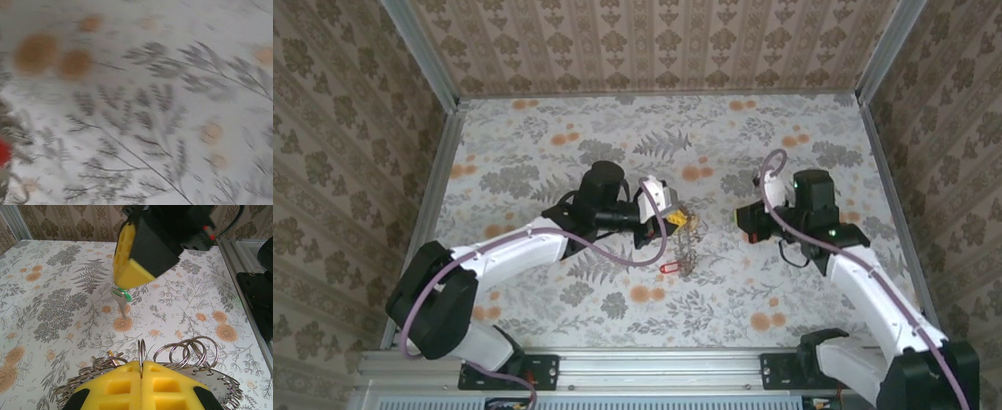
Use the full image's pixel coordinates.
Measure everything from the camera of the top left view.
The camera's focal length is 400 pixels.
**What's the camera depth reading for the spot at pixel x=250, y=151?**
approx. 243 mm

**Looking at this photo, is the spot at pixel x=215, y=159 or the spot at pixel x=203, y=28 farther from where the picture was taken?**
the spot at pixel x=203, y=28

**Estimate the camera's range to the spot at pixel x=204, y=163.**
approx. 248 mm

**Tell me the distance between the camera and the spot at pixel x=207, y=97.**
approx. 265 mm

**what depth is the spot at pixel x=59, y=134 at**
approx. 288 mm

